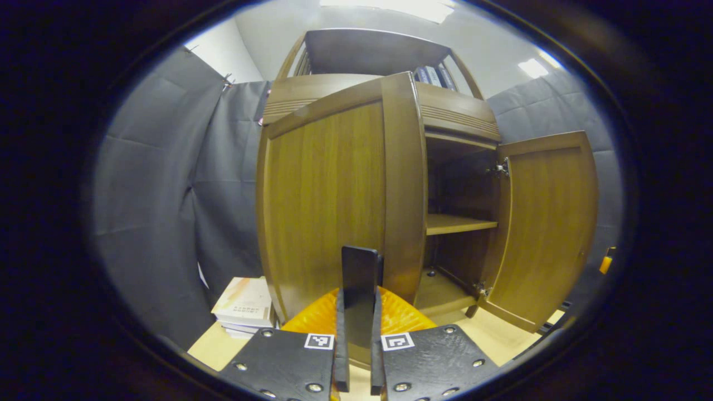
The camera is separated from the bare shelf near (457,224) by 396 millimetres.
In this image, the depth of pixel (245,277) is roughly 811 millimetres.
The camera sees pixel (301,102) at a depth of 301 millimetres.
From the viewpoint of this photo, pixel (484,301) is 341 millimetres away.
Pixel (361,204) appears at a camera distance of 176 millimetres.
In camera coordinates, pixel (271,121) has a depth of 294 millimetres.
